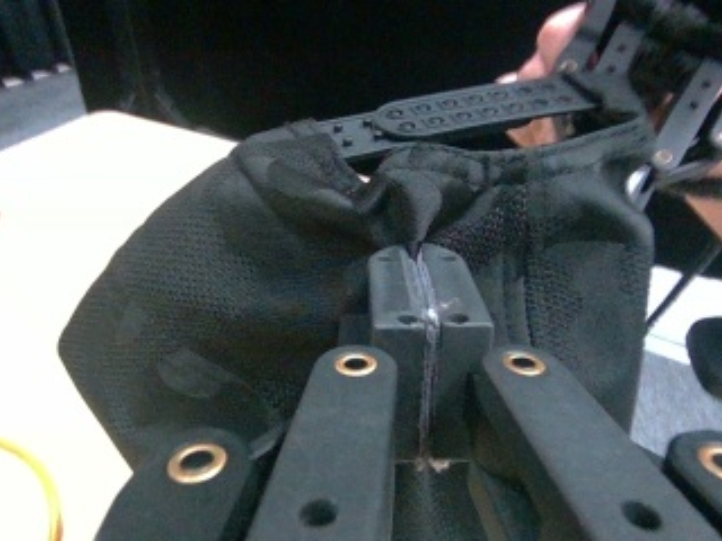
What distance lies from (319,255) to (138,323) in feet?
0.15

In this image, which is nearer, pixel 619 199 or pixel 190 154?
pixel 619 199

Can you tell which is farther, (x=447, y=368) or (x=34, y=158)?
(x=34, y=158)

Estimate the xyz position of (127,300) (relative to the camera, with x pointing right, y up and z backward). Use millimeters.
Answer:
(-58, -8, -121)

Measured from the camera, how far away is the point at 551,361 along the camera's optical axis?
75 millimetres

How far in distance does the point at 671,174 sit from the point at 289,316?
0.480 feet

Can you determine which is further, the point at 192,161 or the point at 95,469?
the point at 192,161

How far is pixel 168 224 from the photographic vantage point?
0.409ft

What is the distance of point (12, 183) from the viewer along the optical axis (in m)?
0.49

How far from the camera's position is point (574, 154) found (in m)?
0.14

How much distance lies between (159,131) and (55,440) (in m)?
0.42

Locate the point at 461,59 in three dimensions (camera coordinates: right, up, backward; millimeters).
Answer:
(214, 449, -1037)

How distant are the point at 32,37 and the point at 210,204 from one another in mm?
2615

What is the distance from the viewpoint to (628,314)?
0.432ft

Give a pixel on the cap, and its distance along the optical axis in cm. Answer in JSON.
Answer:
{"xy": [229, 296], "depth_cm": 11.9}

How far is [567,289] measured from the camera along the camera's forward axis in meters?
0.13

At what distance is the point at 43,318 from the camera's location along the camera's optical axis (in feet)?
1.16

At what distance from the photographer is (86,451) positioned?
0.913ft
